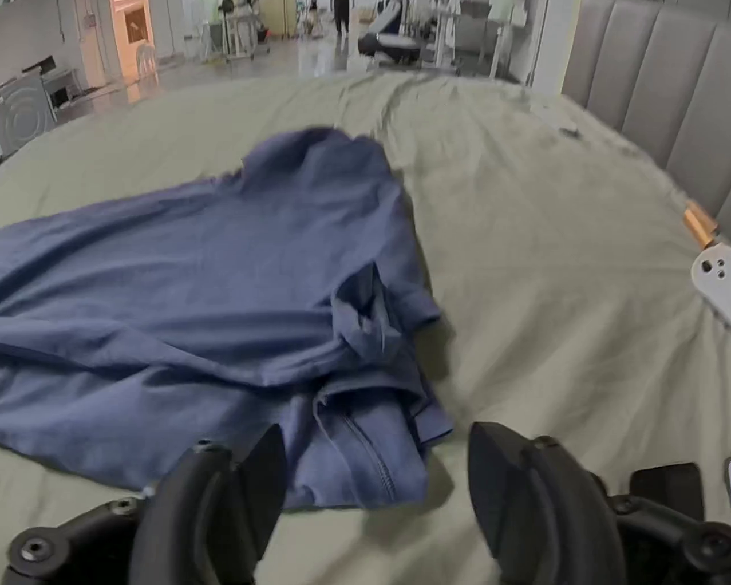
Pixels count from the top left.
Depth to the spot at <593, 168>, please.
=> 38.4 cm
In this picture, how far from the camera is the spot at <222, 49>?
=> 441.4 cm
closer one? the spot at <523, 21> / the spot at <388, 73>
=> The spot at <388, 73>
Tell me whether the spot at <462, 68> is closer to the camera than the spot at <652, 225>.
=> No
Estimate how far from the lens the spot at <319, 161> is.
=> 32.1 cm
